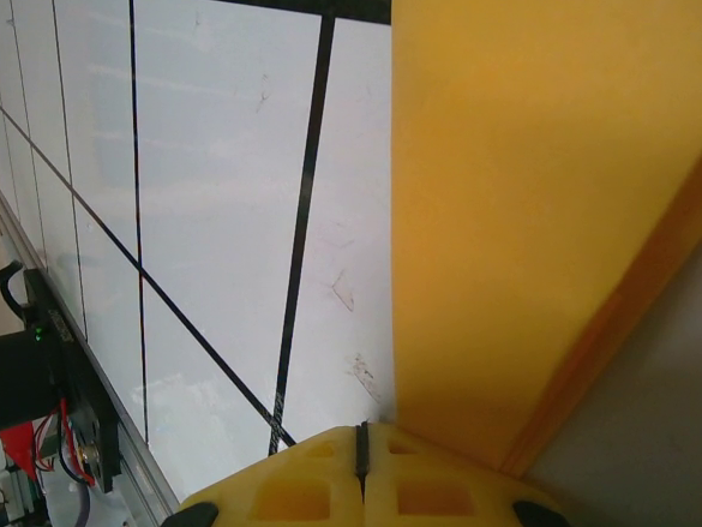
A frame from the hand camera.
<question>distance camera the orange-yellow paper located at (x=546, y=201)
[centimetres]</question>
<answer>5.8 cm.</answer>
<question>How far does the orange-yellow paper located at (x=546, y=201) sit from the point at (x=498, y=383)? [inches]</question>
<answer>1.1 in.</answer>
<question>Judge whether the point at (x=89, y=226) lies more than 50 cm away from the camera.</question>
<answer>No.</answer>
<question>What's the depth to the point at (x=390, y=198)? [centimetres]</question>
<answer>8.2 cm.</answer>
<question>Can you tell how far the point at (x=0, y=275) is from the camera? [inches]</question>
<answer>13.5 in.</answer>
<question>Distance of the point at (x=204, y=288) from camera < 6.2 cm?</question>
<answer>No.</answer>
